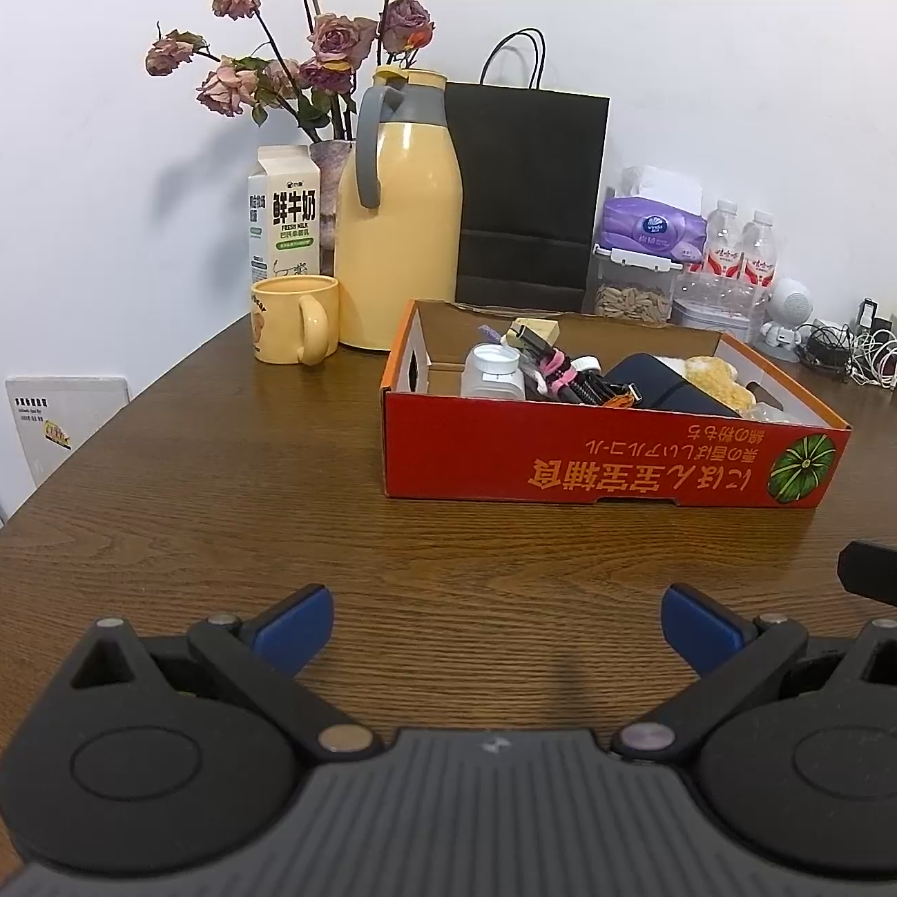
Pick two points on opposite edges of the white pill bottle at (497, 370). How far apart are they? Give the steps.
True span ≈ 3.8 cm
Opposite edges: (463, 369), (521, 372)
Span in the image = √((521 - 463)² + (372 - 369)²) = 58 px
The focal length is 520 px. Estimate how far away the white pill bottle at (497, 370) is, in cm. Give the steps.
Depth = focal length × true span / span in the image = 520 × 3.8 / 58 = 34.1 cm
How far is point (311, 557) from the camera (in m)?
0.259
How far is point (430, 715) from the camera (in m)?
0.187
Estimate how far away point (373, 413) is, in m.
0.409
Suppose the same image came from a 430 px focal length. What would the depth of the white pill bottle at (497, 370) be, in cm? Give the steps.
Depth = focal length × true span / span in the image = 430 × 3.8 / 58 = 28.2 cm
